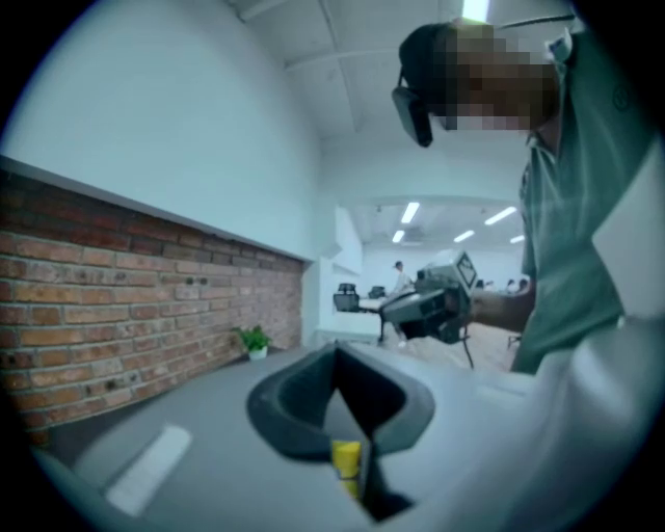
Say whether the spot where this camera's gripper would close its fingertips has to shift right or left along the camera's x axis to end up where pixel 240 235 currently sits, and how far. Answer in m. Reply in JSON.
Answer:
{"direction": "left", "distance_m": 0.443}

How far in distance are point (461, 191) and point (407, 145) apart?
0.836 metres

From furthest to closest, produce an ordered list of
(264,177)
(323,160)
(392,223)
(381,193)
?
(392,223) → (323,160) → (381,193) → (264,177)

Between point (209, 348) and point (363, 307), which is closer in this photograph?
point (209, 348)

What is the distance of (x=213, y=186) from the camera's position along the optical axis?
502 mm

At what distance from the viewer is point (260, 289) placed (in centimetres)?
98.2

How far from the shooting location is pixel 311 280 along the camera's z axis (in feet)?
5.151

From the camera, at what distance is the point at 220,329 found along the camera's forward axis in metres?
0.668

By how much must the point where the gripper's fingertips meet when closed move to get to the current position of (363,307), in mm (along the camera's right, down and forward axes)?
(525, 670, 2617)

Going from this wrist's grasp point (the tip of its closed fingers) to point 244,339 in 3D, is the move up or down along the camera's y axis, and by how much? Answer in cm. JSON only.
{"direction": "down", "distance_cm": 32.3}

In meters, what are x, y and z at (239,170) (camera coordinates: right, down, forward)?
(-0.448, -0.459, 0.619)

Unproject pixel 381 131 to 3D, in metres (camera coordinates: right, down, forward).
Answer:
(0.625, -1.743, 1.608)

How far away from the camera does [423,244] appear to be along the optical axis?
5614mm

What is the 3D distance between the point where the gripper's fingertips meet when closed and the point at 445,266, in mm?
216

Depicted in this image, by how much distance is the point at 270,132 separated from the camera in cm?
79.6

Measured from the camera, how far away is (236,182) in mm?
614

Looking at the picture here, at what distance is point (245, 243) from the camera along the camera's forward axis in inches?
33.71

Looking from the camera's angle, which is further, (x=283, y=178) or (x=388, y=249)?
(x=388, y=249)

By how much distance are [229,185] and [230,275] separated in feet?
1.490

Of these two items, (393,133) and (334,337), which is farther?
(393,133)

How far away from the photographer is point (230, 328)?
72.5 centimetres

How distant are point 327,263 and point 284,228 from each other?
0.809 m

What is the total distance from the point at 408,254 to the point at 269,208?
589.4 centimetres

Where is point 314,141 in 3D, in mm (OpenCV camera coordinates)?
(-215, -1419, 1504)

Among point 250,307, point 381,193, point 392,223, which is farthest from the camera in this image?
point 392,223

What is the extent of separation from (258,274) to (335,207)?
1.039m

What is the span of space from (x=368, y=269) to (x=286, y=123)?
18.444 feet
